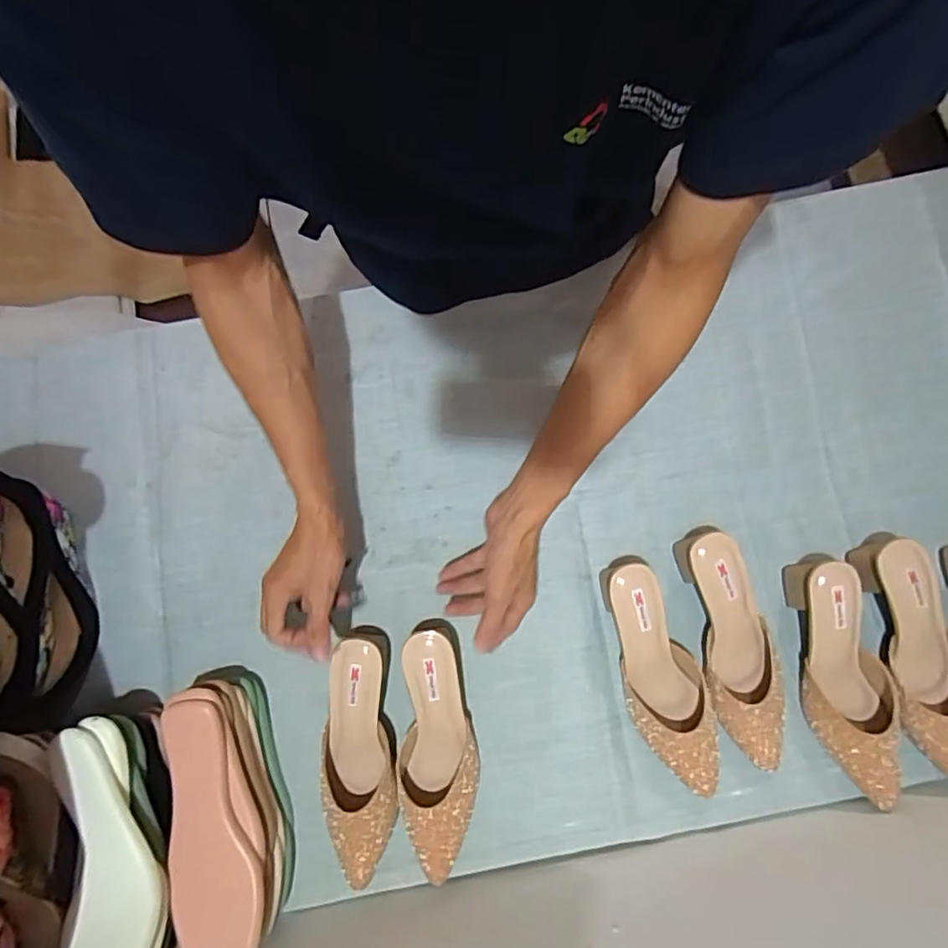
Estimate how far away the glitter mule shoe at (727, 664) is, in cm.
60.7
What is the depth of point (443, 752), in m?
0.567
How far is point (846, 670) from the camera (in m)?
0.565
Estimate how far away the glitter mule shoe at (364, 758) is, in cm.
59.8
